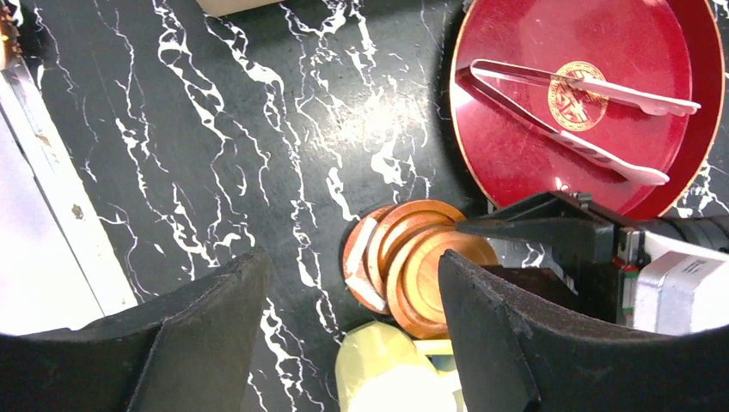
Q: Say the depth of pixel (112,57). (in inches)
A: About 12.1 in.
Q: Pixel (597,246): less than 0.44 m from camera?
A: Yes.
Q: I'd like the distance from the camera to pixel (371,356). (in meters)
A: About 0.285 m.
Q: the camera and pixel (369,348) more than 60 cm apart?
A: No.
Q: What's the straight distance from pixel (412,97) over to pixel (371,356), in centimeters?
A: About 23.5 cm.
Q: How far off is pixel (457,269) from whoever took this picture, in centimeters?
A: About 12.1 cm.
